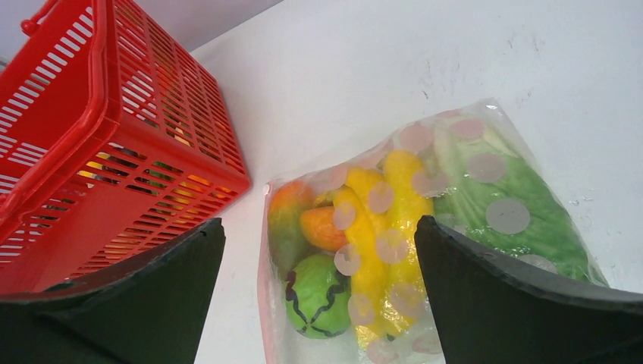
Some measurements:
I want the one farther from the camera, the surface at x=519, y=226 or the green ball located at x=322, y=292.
green ball located at x=322, y=292
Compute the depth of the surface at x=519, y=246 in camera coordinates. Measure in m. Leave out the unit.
0.213
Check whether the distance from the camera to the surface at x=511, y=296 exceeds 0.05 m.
Yep.
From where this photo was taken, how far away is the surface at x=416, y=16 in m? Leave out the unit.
0.434
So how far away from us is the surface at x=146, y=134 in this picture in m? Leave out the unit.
0.304
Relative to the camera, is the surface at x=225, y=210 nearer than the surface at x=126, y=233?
Nope.
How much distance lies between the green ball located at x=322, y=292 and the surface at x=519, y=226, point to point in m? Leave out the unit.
0.167
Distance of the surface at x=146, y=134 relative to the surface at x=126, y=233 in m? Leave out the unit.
0.185
